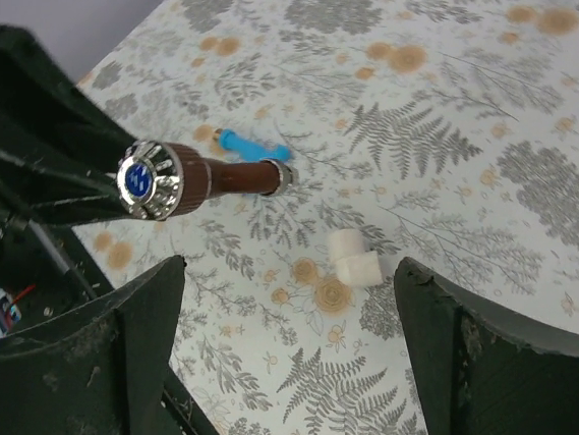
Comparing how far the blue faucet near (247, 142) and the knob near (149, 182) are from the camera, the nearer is the knob.
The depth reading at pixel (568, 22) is 45 centimetres.
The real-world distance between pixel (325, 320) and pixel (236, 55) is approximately 42 centimetres.
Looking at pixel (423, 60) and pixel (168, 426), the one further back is pixel (423, 60).
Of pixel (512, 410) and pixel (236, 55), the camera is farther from pixel (236, 55).
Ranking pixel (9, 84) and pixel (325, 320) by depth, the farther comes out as pixel (325, 320).
